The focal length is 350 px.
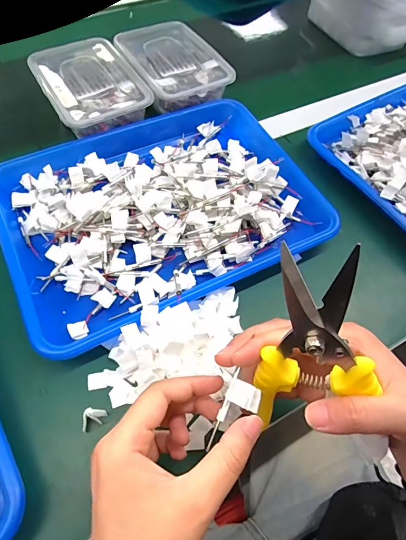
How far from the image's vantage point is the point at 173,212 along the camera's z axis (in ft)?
1.238

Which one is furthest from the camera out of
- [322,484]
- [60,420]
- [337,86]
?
[337,86]

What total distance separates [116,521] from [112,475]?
20 millimetres

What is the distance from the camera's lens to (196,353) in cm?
30.8

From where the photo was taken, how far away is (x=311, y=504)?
0.430 metres

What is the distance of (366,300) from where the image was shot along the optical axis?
36.4 centimetres

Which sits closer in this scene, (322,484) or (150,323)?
(150,323)

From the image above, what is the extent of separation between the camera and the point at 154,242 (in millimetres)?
361

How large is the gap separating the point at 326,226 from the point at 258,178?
0.092 meters

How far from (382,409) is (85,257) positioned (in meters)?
0.276

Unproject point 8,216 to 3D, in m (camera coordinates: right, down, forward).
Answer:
(-0.210, -0.058, 0.379)

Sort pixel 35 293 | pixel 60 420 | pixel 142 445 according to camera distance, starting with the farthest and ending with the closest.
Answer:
pixel 35 293, pixel 60 420, pixel 142 445

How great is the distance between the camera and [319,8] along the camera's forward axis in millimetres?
635

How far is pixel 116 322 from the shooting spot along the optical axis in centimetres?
33.5

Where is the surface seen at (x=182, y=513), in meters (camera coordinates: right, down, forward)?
(-0.010, 0.121, 0.174)

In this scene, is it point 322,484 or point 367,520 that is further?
point 322,484

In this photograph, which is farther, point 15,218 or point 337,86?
point 337,86

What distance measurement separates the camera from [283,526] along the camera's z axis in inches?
15.97

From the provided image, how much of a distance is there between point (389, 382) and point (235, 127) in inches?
14.96

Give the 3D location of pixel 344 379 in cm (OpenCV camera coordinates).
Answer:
(8.0, 6.2, 19.9)

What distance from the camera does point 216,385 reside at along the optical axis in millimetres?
227

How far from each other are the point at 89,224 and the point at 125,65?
0.824 ft

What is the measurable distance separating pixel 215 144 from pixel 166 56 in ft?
0.522
